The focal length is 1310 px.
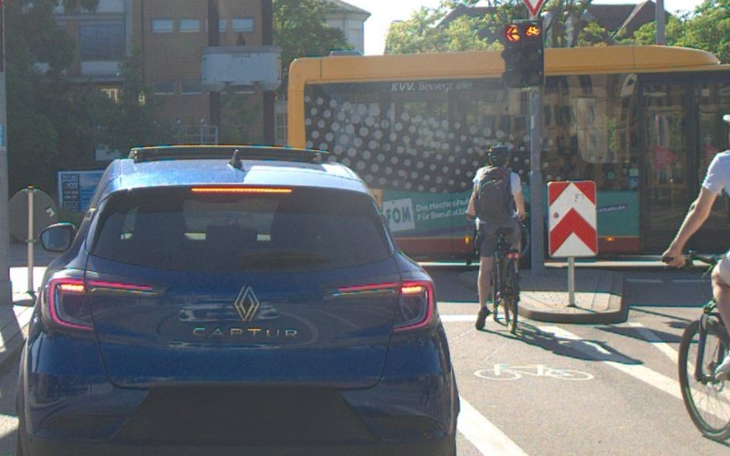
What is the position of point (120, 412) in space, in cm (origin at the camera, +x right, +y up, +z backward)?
(-90, -65, -477)

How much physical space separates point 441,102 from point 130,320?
17.4 metres

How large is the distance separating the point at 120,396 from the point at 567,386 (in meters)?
5.32

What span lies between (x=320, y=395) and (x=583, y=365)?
604 centimetres

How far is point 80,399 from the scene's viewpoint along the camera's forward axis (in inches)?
188

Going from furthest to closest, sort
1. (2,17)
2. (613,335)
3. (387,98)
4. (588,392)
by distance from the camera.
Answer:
(2,17), (387,98), (613,335), (588,392)

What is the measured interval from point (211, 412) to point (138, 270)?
58cm

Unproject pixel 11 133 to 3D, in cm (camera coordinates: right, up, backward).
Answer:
(-1427, 362, -5169)

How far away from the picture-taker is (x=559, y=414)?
8420 millimetres

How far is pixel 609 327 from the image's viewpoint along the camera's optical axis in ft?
42.8

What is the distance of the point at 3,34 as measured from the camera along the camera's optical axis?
170ft

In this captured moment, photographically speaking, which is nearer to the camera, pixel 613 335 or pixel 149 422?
pixel 149 422

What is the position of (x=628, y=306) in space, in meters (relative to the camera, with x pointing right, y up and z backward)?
(2.79, -0.79, -14.34)

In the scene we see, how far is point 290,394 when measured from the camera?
4.82m

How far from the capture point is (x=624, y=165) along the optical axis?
787 inches

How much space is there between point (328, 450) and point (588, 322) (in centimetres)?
902

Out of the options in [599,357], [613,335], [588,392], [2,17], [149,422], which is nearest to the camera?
[149,422]

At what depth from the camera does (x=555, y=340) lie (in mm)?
12064

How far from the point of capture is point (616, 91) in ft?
63.0

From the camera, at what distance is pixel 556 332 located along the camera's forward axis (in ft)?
41.7

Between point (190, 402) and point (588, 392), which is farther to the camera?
point (588, 392)

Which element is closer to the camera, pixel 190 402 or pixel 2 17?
pixel 190 402

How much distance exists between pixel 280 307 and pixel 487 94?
54.5 feet
